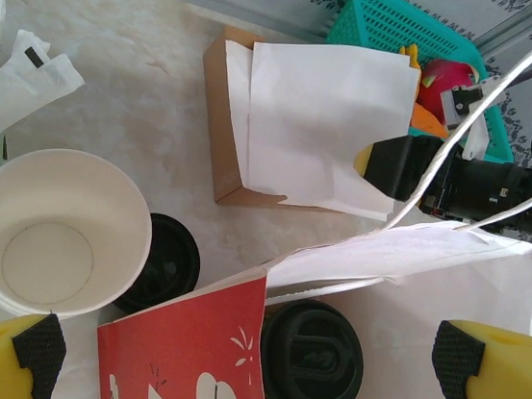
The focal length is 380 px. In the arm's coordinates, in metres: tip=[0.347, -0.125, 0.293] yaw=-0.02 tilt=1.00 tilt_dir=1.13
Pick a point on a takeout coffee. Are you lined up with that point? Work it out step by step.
Takeout coffee: pixel (312, 359)
Going straight down, the gripper lands at: (65, 354)
Offset right in the image: about 0.158 m
Offset up in the image: about -0.002 m
Image right, in the arm's axes = (cos(yaw), sin(yaw)) = (cos(-0.02), sin(-0.02)) = (1.000, -0.020)
Image up, in the arm's axes = (-sin(yaw), cos(yaw)) = (0.020, 1.000)
Move = offset right * image right + offset up * image up = 0.158 * (1.000, -0.020) + (-0.002) * (0.020, 1.000) = (0.158, -0.005) m
Target = tip + move = (0.347, -0.125) + (0.158, -0.005) = (0.505, -0.130) m
Distance to move = sqrt(0.158^2 + (-0.005)^2) = 0.158 m
Lined up (within 0.02 m)? 0.158 >= 0.02, so no
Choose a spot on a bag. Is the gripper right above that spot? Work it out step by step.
Bag: pixel (186, 350)
Going straight down, the gripper lands at: (65, 354)
Offset right in the image: about 0.026 m
Offset up in the image: about 0.000 m
Image right, in the arm's axes = (cos(yaw), sin(yaw)) = (cos(-0.02), sin(-0.02)) = (1.000, -0.020)
Image up, in the arm's axes = (-sin(yaw), cos(yaw)) = (0.020, 1.000)
Move = offset right * image right + offset up * image up = 0.026 * (1.000, -0.020) + 0.000 * (0.020, 1.000) = (0.026, -0.001) m
Target = tip + move = (0.347, -0.125) + (0.026, -0.001) = (0.373, -0.126) m
Distance to move = sqrt(0.026^2 + (-0.001)^2) = 0.026 m
Lined up (within 0.02 m)? 0.026 >= 0.02, so no
